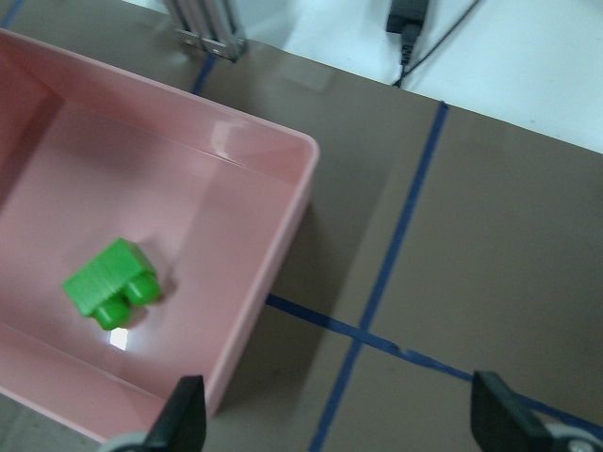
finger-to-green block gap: 0.262 m.
